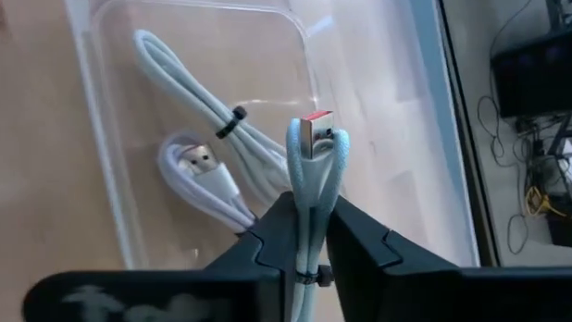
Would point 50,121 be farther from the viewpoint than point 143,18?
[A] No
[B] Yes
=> A
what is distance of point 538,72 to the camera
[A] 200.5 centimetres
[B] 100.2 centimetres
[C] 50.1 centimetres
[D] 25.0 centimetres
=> A
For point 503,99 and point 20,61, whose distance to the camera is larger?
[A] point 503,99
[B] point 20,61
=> A
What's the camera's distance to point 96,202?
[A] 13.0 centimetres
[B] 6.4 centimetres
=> A
